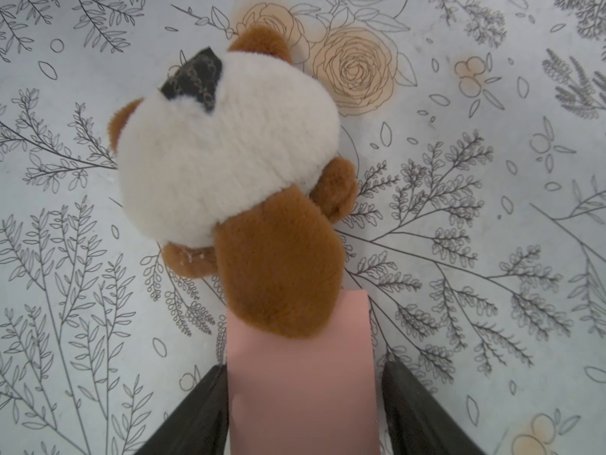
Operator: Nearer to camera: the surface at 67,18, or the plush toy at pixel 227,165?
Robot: the plush toy at pixel 227,165
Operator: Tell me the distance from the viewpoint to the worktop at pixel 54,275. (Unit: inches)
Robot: around 4.1 in
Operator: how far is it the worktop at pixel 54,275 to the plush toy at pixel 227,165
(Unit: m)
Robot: around 0.092 m
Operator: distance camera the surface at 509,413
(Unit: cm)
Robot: around 9.4 cm
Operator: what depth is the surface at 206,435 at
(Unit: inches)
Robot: around 2.9 in
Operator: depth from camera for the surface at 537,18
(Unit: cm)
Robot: around 11.3 cm
